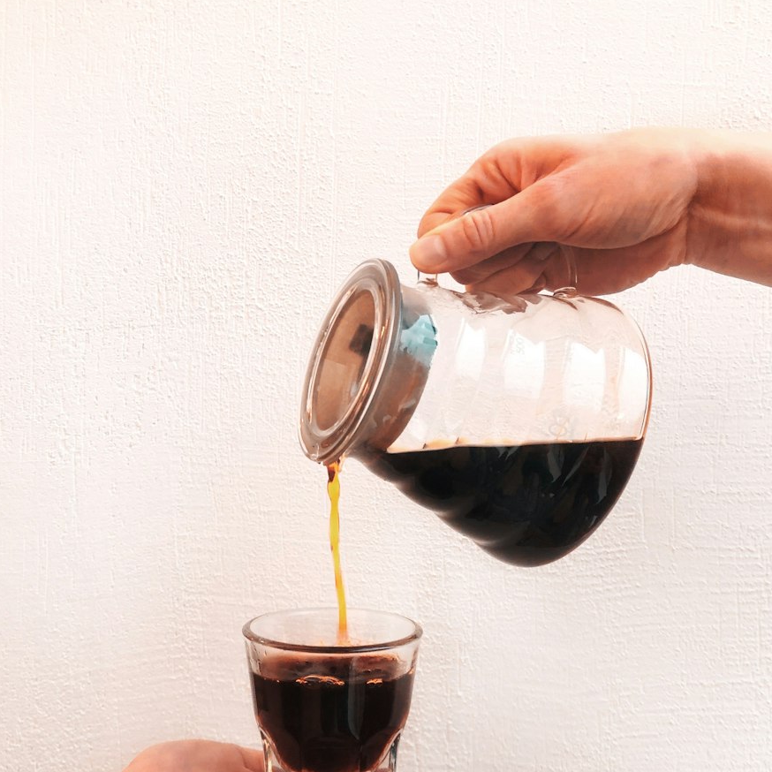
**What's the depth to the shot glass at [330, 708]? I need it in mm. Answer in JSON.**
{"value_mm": 611}

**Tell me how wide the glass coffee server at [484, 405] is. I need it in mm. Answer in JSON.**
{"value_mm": 113}

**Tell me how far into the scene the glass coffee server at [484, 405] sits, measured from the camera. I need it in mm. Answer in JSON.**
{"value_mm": 552}

